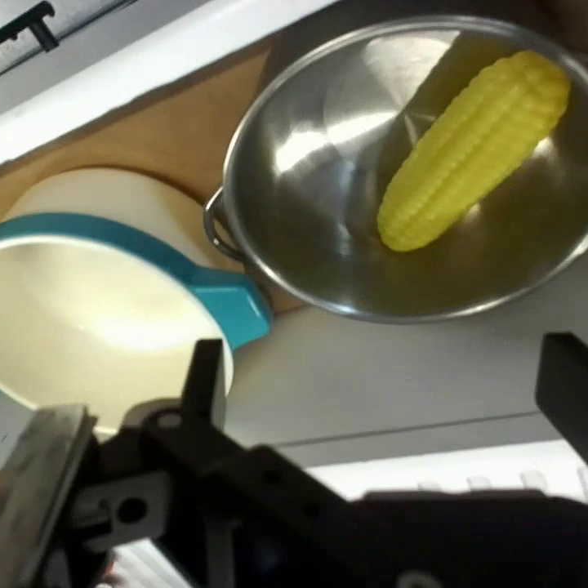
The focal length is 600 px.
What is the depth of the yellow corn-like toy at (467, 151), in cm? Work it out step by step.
True size ≈ 3.2 cm
Endpoints: (435, 121), (500, 182)
Size in the image = √((500 − 435)² + (182 − 121)²) = 89 px
Depth = focal length × true size / size in the image = 600 × 3.2 / 89 = 21.6 cm
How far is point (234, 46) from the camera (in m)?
0.150
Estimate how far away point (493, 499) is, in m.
0.092
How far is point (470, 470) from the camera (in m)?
0.221
